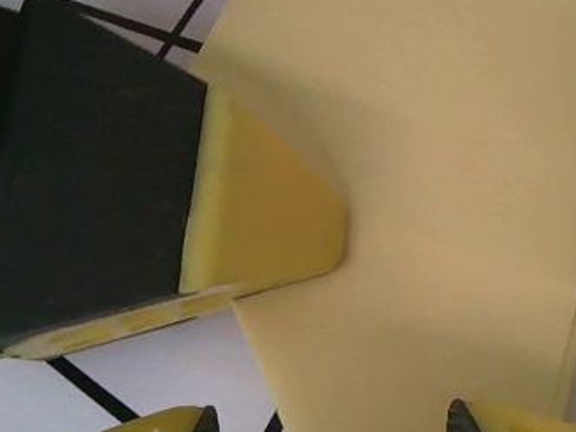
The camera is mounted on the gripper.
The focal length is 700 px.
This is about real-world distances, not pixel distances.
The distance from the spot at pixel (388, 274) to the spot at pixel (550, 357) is 4 centimetres.
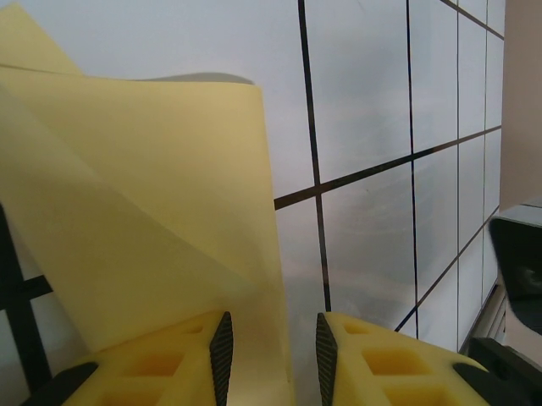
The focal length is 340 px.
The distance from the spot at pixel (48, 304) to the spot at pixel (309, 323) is 9 centimetres.
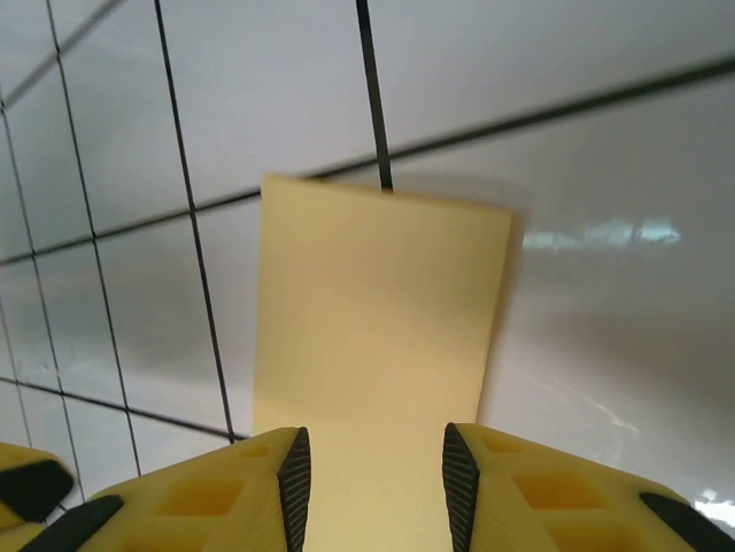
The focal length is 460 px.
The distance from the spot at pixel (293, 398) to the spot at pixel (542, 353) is 10 centimetres.
